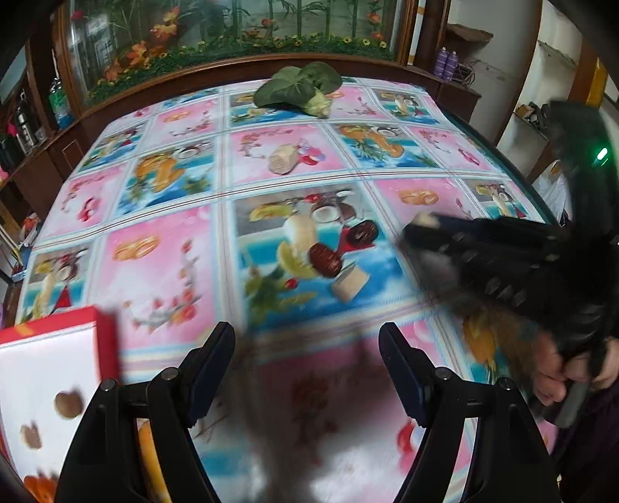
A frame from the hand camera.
From the camera's viewpoint, the closer of point column 218, row 203 and point column 159, row 313 is point column 159, row 313.
Seen from the camera, point column 380, row 284 lies at a depth of 17.4 cm.
By my estimate, point column 116, row 247 is 18.0 cm from the camera.
Of point column 268, row 208 and point column 374, row 363, the more distant from the viewpoint is point column 268, row 208.
The scene depth at point column 151, row 171 is 24.2 cm.
